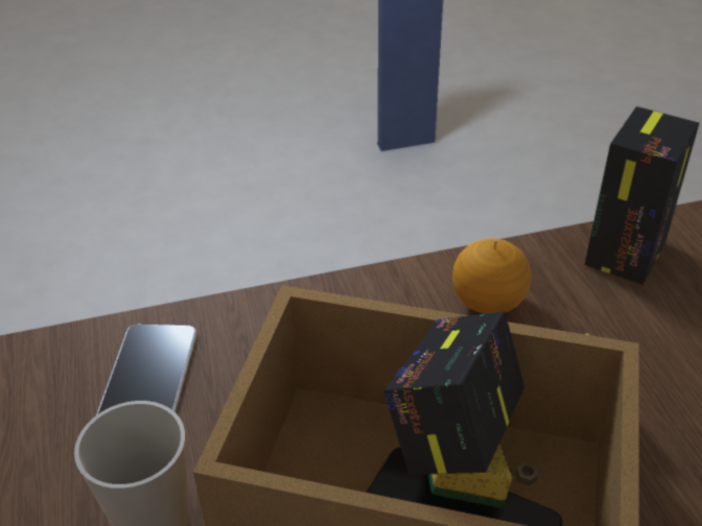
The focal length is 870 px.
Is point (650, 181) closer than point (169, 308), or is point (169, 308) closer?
point (650, 181)

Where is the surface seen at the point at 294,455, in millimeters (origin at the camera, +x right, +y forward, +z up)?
(-50, 755, -168)

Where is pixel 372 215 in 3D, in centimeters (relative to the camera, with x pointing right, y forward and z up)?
(5.4, 217.8, 12.0)

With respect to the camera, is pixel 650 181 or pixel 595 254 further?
pixel 595 254

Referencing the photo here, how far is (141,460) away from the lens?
700 millimetres

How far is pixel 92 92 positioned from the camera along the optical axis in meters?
2.674

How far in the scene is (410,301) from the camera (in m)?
0.908

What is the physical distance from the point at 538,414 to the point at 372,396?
0.150m

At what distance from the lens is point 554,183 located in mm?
2275

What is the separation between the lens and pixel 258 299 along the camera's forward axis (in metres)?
0.914

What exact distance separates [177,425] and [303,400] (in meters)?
0.171

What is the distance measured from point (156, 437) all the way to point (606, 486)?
13.87 inches

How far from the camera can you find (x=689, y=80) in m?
2.685

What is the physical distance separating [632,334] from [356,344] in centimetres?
29.8

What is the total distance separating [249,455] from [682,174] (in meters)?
0.533

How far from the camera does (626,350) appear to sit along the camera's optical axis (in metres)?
0.685

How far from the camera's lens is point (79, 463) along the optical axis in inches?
24.59

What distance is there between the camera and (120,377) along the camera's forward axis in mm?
821

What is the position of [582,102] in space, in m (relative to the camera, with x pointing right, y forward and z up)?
(0.695, 2.591, 0.481)

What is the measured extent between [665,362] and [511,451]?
0.644ft
